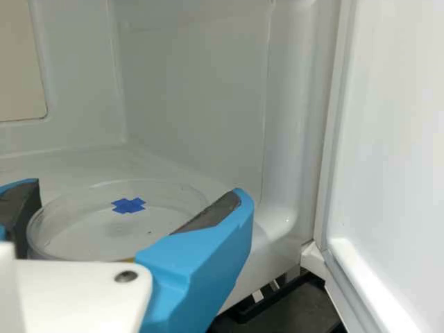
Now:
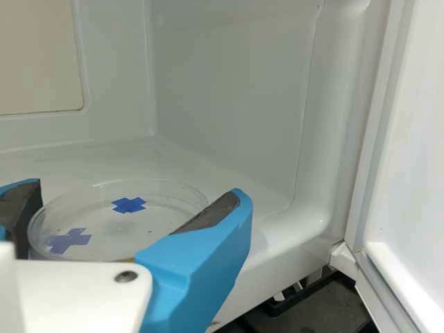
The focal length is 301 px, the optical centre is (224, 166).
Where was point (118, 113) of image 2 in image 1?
[85, 120]
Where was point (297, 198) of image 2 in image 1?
[264, 199]
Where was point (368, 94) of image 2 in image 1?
[324, 89]
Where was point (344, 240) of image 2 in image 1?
[313, 239]
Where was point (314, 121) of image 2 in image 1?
[275, 118]
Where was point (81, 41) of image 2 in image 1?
[42, 47]
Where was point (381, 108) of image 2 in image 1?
[336, 102]
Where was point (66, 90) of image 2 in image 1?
[28, 98]
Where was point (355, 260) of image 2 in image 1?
[324, 259]
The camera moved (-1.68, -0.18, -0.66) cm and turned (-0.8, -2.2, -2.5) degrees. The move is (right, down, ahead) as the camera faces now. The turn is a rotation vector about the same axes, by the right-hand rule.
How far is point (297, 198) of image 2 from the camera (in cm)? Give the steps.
In image 1: (264, 199)
Lens distortion: small
Corrected for the turn = (264, 199) rotated by (0.8, 2.2, 2.5) degrees = (274, 197)
Parallax in x = 274 - 297 = -23 px
Pixels from centre = 274 - 224 = 50 px
Depth = (focal length · move right - pixels from centre · move ahead) / parallax = (301 · (-1.68) - 50 · (-0.66)) / (-23) = (-505.68 - (-33)) / (-23) = -472.68 / (-23) = 20.6 cm
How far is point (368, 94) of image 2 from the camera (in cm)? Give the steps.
In image 1: (324, 89)
Lens distortion: small
Corrected for the turn = (324, 89) rotated by (0.8, 2.2, 2.5) degrees = (341, 88)
Parallax in x = 341 - 368 = -27 px
Pixels from centre = 341 - 224 = 117 px
Depth = (focal length · move right - pixels from centre · move ahead) / parallax = (301 · (-1.68) - 117 · (-0.66)) / (-27) = (-505.68 - (-77.22)) / (-27) = -428.46 / (-27) = 15.9 cm
